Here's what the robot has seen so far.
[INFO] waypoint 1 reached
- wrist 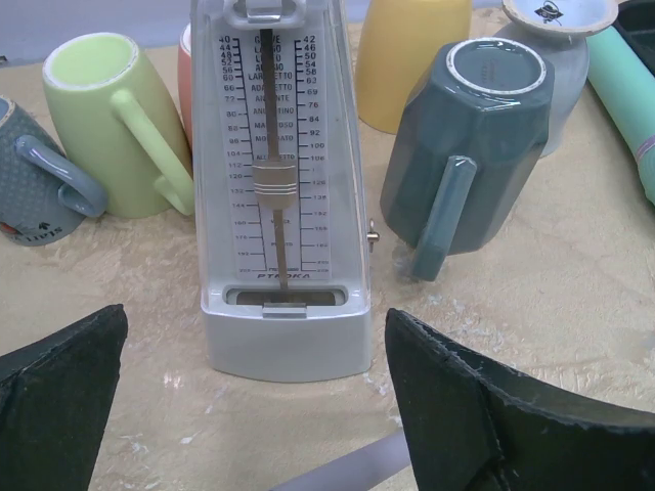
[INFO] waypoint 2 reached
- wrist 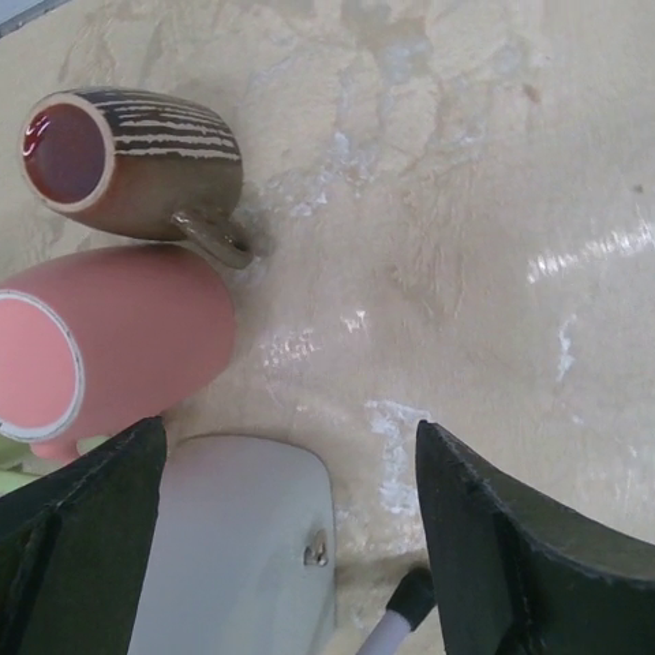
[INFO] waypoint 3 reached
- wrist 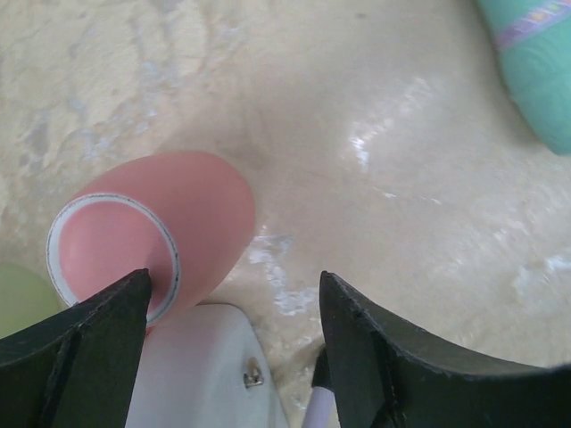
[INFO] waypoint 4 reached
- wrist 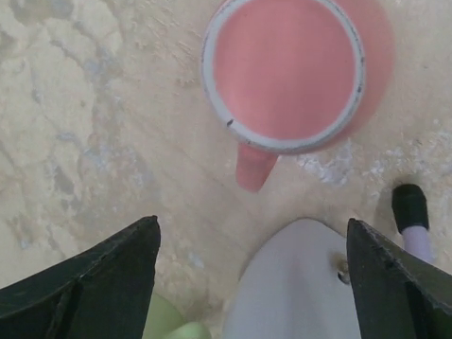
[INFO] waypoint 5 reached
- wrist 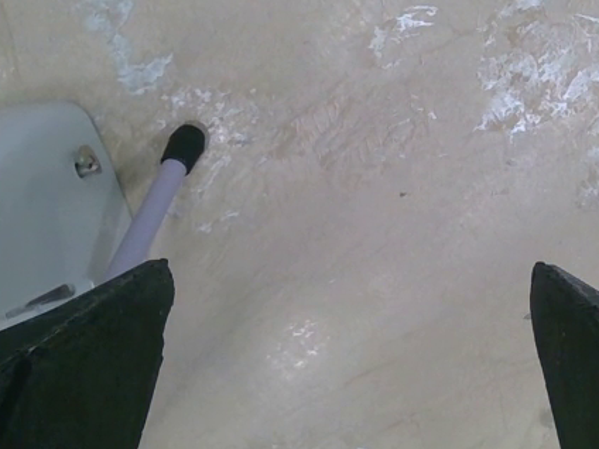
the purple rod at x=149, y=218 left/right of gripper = left
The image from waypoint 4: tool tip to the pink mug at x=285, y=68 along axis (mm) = 29
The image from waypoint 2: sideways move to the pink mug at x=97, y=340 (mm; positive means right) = -72
